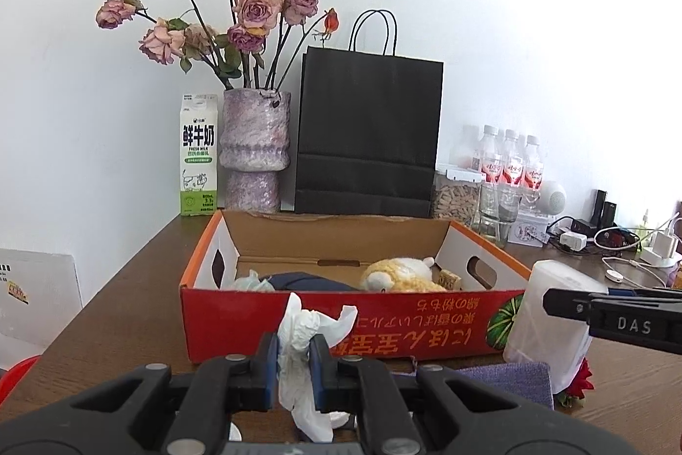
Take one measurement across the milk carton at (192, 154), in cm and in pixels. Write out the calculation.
Real span ≈ 7.2 cm
Edges: (179, 154), (217, 155)
Span in pixels = √((217 - 179)² + (155 - 154)²) = 38 px
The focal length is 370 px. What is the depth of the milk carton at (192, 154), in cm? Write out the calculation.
Depth = focal length · real span / span in pixels = 370 · 7.2 / 38 = 70.1 cm
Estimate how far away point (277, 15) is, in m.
0.494
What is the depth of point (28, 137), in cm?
73.5
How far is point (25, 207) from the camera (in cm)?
80.4
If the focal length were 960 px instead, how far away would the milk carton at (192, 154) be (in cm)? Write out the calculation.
Depth = focal length · real span / span in pixels = 960 · 7.2 / 38 = 181.9 cm
